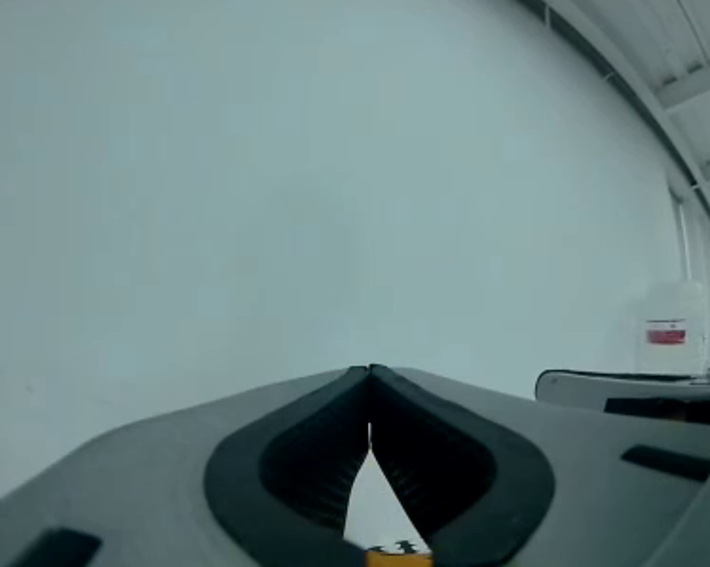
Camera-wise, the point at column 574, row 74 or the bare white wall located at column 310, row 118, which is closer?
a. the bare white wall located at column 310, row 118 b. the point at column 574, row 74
a
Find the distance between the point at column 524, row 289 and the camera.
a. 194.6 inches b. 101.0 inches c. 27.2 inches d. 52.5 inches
c
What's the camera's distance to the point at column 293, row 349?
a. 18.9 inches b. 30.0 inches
a
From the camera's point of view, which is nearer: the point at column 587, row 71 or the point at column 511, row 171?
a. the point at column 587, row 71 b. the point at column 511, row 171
b
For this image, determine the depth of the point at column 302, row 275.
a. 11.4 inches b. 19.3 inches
b
